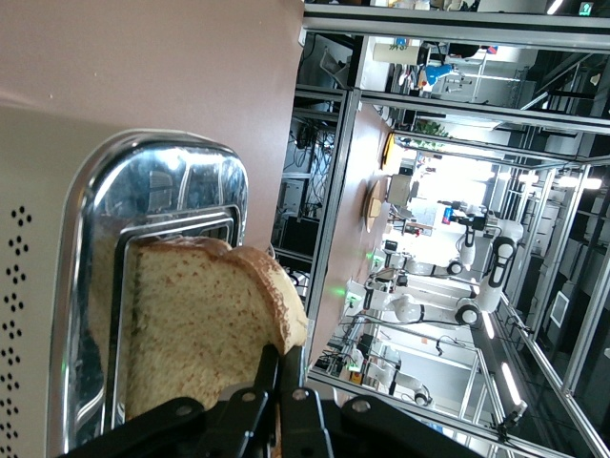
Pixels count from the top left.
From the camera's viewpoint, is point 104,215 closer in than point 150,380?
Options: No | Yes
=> Yes
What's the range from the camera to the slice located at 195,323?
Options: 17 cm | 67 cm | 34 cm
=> 17 cm
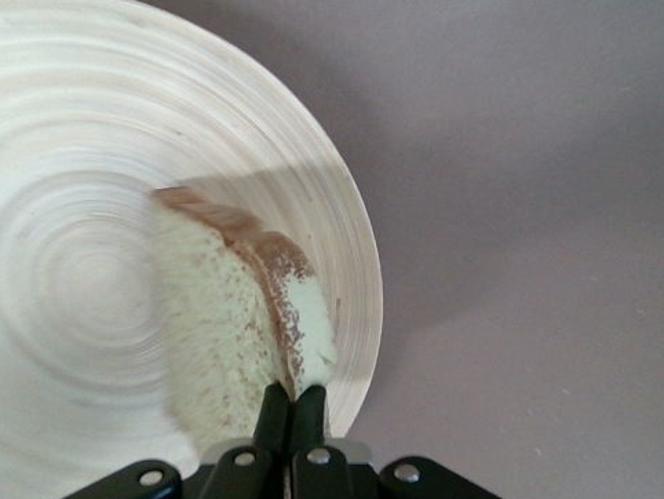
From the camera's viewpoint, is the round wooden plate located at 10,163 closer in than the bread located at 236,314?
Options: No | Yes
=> No
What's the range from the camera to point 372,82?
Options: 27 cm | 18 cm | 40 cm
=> 27 cm
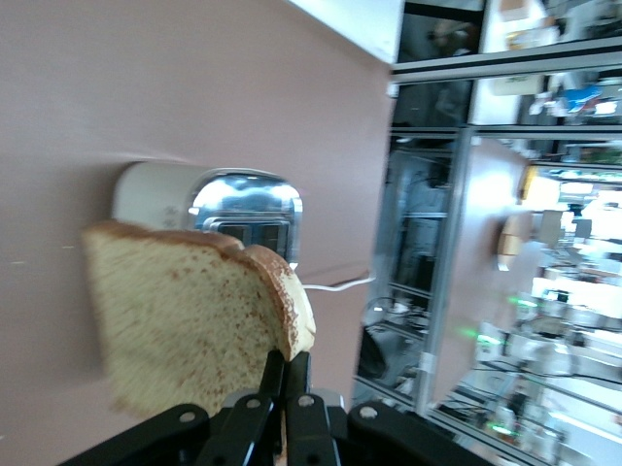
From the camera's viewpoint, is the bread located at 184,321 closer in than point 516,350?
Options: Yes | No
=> Yes
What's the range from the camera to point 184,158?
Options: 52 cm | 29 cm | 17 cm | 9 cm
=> 52 cm
